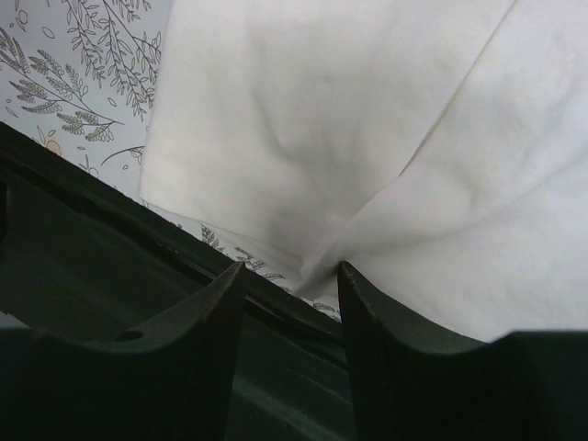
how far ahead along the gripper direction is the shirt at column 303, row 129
5.2 cm in the pointing direction.
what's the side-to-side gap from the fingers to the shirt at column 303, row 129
Something like 0.5 cm right.
